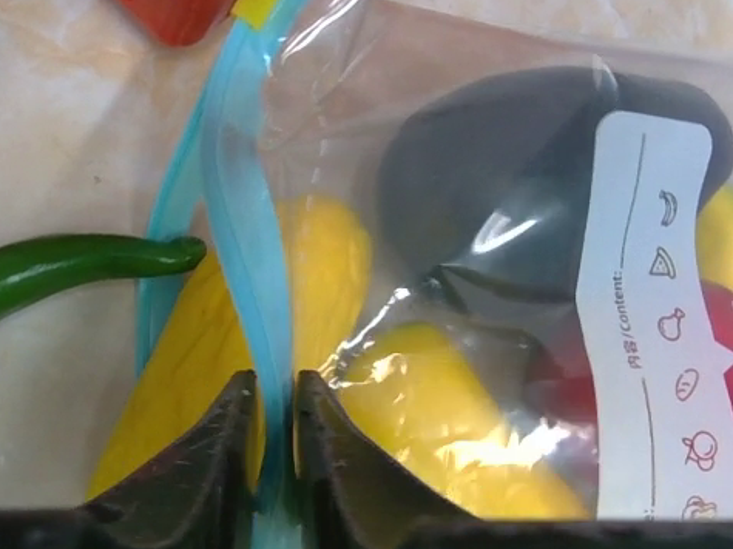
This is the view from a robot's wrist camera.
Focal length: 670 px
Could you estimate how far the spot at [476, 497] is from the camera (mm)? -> Its depth is about 168 mm.
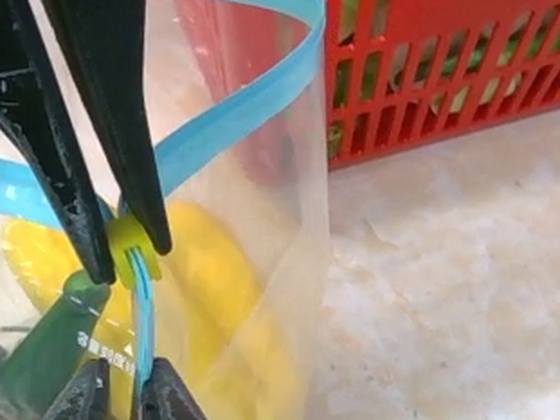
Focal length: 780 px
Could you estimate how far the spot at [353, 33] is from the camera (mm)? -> Its depth is about 375 mm.
